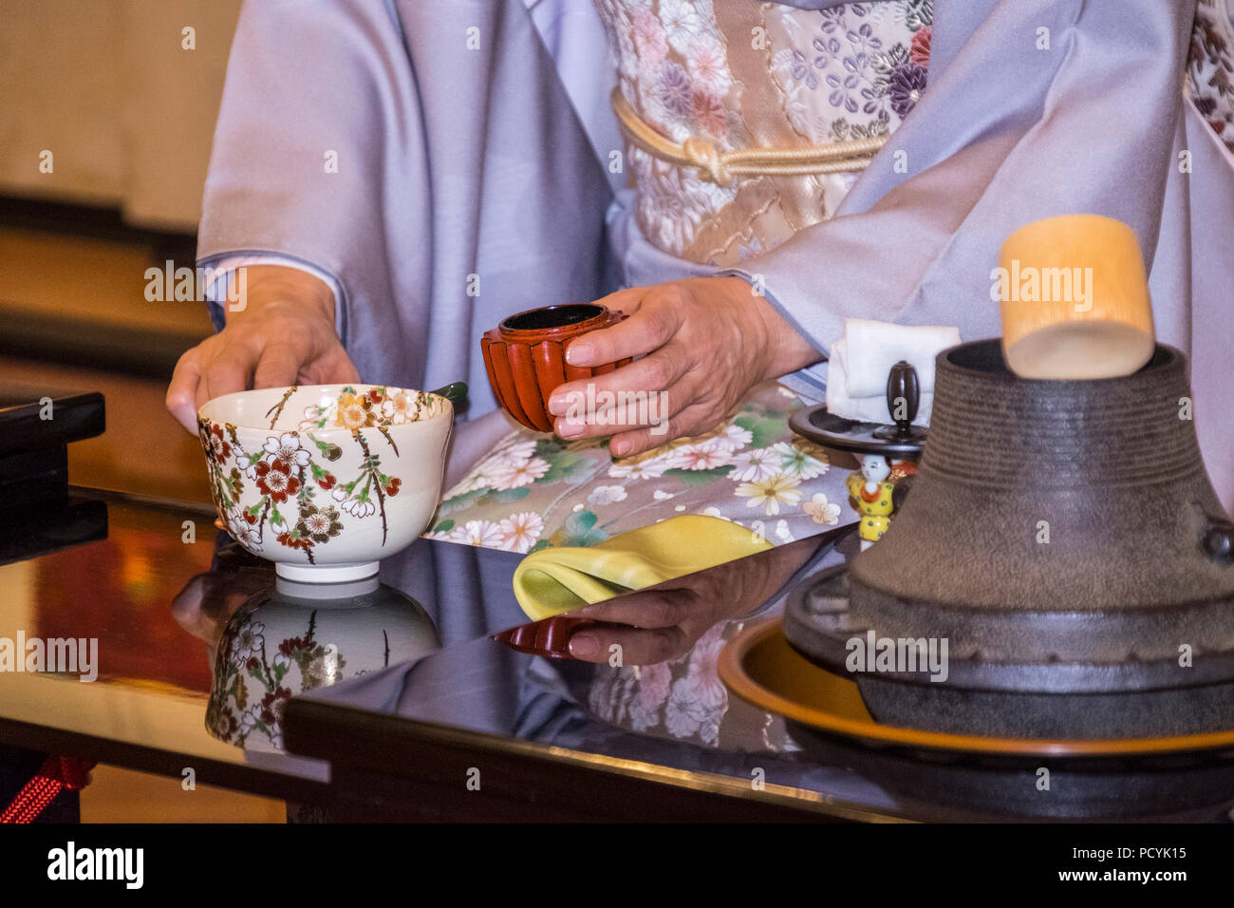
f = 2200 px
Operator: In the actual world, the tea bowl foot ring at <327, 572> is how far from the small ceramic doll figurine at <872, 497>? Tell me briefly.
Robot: Estimated: 26.7 cm.
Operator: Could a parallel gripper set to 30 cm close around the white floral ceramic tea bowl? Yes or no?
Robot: yes
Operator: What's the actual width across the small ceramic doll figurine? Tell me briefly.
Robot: I'd put it at 2.0 cm.
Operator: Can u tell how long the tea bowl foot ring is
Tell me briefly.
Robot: I'd say 4.9 cm.
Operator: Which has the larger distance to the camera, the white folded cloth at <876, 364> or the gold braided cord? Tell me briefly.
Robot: The gold braided cord is deeper.
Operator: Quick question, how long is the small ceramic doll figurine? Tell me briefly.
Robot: About 4.4 cm, I think.
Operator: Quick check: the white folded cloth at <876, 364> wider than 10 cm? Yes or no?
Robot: no
